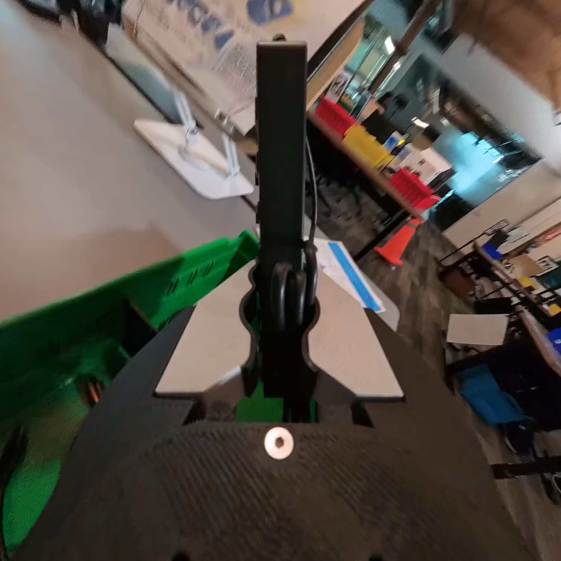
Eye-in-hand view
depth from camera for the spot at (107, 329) 0.182 m
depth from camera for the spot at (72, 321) 0.147 m
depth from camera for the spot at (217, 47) 0.329 m
